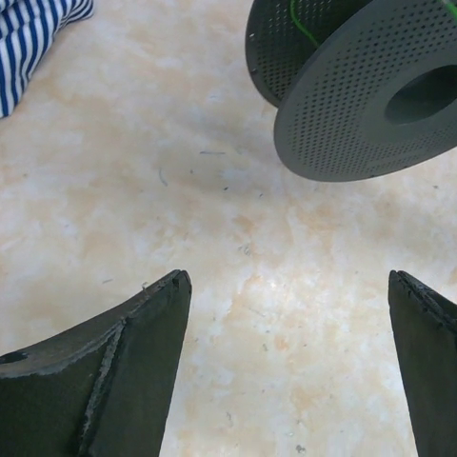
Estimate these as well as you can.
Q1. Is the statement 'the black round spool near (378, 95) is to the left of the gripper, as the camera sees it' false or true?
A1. false

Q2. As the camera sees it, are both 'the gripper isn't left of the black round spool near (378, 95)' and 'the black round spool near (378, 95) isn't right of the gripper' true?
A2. no

